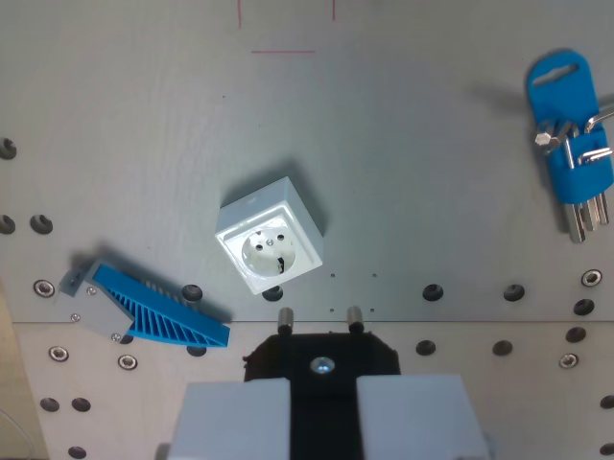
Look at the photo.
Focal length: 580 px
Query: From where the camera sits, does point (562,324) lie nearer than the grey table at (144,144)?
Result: No.
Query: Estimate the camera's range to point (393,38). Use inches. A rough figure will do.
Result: ~16 in.
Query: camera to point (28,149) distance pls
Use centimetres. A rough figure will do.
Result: ~45 cm.
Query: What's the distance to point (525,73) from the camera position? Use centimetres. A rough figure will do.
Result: ~42 cm.
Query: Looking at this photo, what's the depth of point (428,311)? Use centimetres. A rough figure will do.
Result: ~52 cm.
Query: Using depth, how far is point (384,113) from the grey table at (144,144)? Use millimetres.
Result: ~183 mm.
